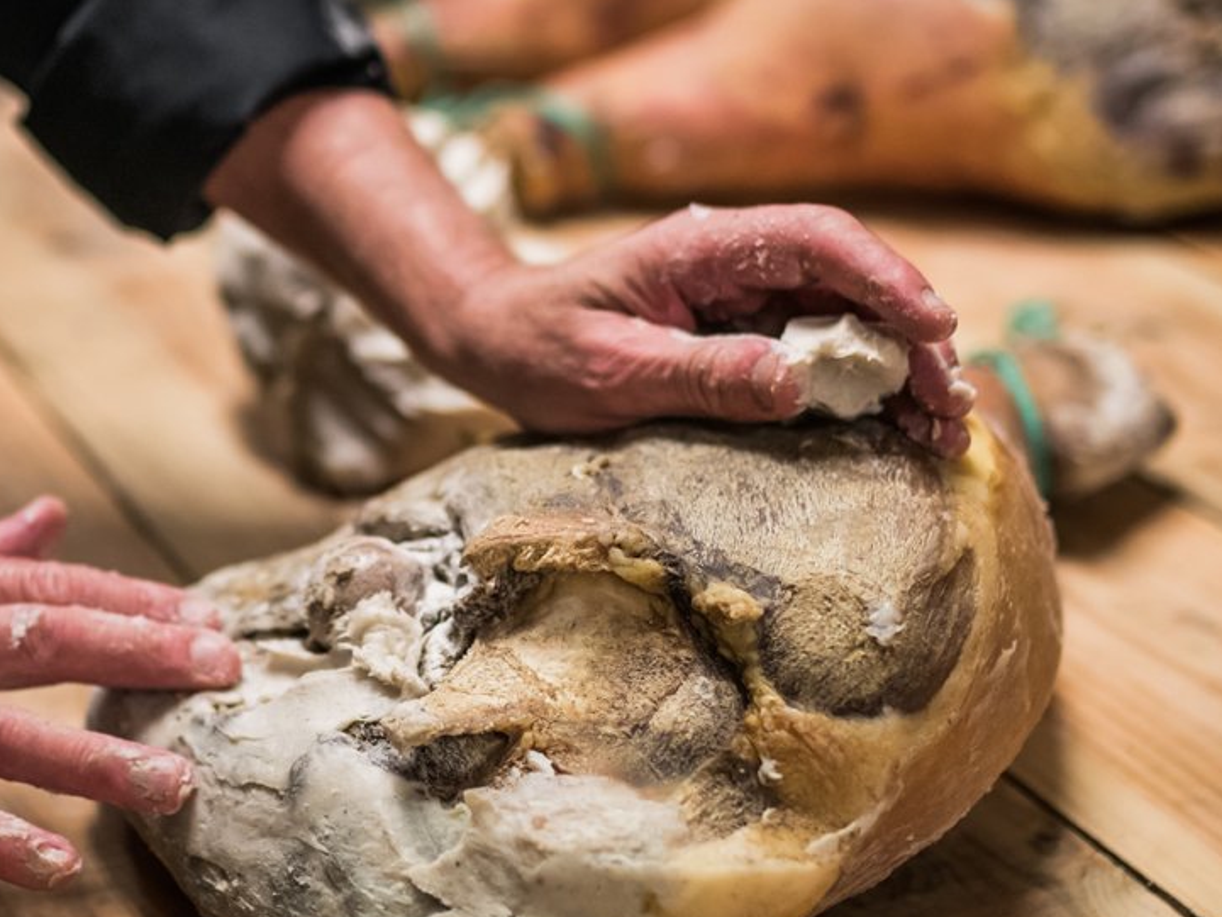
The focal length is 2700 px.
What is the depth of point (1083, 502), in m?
1.14
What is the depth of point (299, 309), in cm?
116.2
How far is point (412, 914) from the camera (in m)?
0.81
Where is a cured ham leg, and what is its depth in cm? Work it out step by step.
Location: (607, 717)
Opposite edges: (165, 863), (1049, 573)
Span in the image = sqrt((1049 - 165)^2 + (863 - 573)^2) = 930 px
True span ≈ 29.0 cm
Distance from the camera = focal length * true span / span in the image = 2700 * 29.0 / 930 = 84.2 cm
